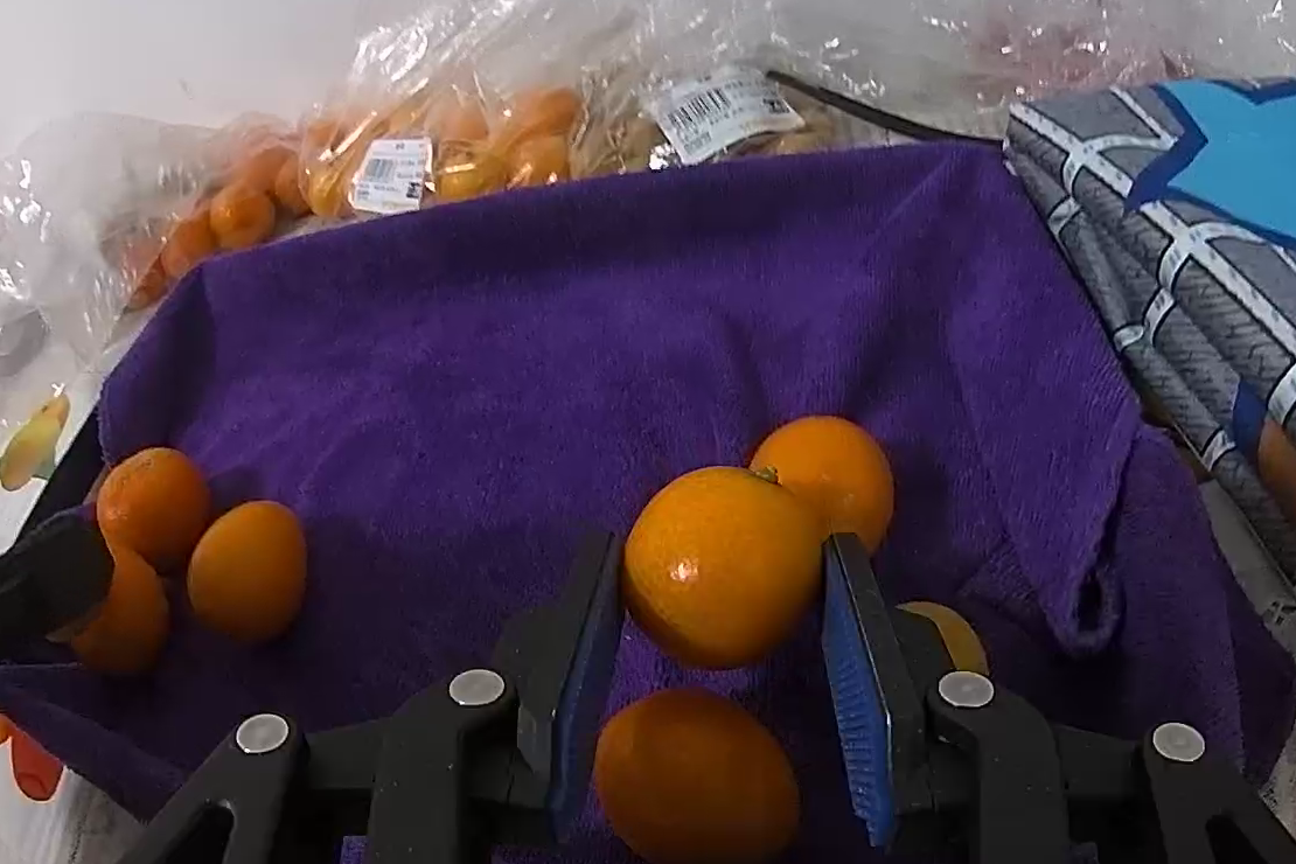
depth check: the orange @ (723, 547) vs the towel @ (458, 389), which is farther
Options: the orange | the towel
the towel
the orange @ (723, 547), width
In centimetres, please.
3 cm
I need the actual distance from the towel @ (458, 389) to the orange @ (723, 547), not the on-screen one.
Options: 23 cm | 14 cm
14 cm
